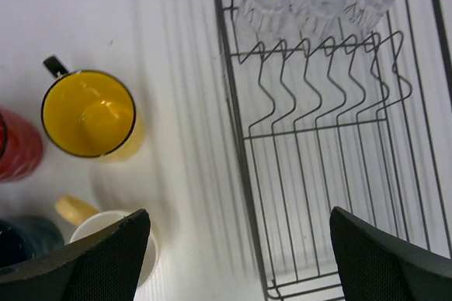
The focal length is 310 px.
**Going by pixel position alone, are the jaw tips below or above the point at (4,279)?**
Above

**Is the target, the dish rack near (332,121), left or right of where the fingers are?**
Right

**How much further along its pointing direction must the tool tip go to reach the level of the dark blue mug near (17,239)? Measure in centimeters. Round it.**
7 cm

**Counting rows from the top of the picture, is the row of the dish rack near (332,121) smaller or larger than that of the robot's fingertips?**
Smaller

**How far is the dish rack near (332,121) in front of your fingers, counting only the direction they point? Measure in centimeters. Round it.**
25 cm

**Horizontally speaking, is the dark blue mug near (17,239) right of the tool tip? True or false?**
False

